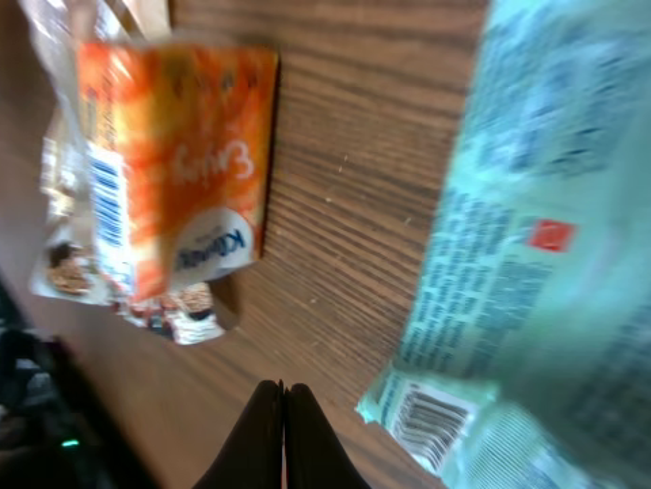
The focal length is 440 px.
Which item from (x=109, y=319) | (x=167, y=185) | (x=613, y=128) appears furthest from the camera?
(x=109, y=319)

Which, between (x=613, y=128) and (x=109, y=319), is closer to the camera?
(x=613, y=128)

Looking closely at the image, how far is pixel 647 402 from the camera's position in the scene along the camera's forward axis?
7.2 centimetres

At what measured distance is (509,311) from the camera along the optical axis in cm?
8.3

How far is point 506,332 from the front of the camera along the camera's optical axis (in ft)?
0.280

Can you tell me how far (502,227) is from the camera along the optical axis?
77 millimetres

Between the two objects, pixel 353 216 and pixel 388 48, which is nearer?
pixel 388 48

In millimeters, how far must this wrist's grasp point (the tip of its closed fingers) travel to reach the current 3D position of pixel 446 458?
42

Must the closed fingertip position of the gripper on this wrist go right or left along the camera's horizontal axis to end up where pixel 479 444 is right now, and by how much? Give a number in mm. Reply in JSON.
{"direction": "right", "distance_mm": 42}

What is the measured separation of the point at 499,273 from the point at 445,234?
0.012 meters

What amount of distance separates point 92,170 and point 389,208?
84 mm

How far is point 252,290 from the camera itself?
177mm

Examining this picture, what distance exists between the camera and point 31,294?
1.673 feet

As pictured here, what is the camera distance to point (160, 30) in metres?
0.164

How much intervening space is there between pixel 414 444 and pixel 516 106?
8.5 cm

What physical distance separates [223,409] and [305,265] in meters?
0.117

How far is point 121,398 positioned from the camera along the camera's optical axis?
353mm

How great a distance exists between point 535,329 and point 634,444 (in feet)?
0.072

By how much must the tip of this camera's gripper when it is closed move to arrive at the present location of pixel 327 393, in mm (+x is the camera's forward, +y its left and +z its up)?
(65, -9, -19)

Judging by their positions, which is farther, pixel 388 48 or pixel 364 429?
pixel 364 429

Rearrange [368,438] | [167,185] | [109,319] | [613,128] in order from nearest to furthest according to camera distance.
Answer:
[613,128], [167,185], [368,438], [109,319]

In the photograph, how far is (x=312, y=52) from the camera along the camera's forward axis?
12.5cm

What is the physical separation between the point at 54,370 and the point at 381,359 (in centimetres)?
42.4

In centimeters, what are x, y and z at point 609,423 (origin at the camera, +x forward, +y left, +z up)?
(7.7, -4.7, -3.0)

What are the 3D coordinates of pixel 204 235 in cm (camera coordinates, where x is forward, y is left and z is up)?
(14.3, 4.0, 0.3)

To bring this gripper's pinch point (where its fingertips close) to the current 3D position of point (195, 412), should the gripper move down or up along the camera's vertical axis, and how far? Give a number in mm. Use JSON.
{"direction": "down", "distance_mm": 63}

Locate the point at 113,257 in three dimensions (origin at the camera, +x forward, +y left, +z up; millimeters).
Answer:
(128, 64, -4)
